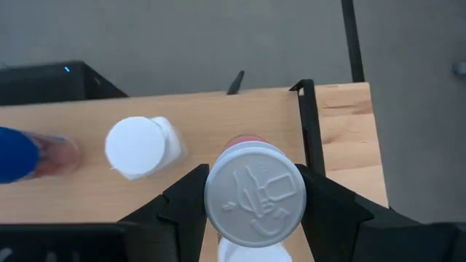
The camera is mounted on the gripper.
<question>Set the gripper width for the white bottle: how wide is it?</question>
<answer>approximately 4.9 centimetres</answer>
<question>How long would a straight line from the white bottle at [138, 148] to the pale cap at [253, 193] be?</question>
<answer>approximately 10.4 centimetres</answer>
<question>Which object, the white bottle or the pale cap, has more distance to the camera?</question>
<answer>the white bottle</answer>
